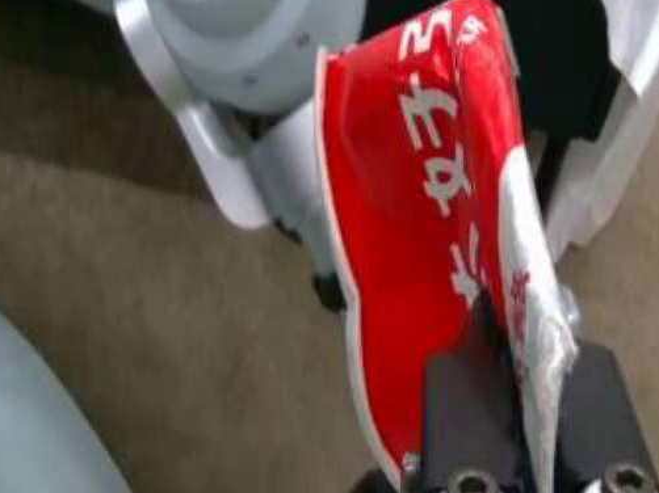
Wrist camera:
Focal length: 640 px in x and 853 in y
When the surface at column 454, row 222 and the surface at column 531, row 26 are compared by camera distance, the farther is the surface at column 531, row 26.
The photo places the surface at column 46, row 172 at a depth of 86.4 cm.
Depth-wise, of the surface at column 268, row 430 and the surface at column 608, row 268, the nearer is the surface at column 268, row 430.
Ranking the surface at column 255, row 397 and the surface at column 449, row 234 by depth, the farther comes out as the surface at column 255, row 397.
The 3D distance between the surface at column 449, row 234 and the surface at column 531, row 26 comes to 51.1 cm.
From the surface at column 454, row 222 to the surface at column 46, row 172 it is 81.5 cm.
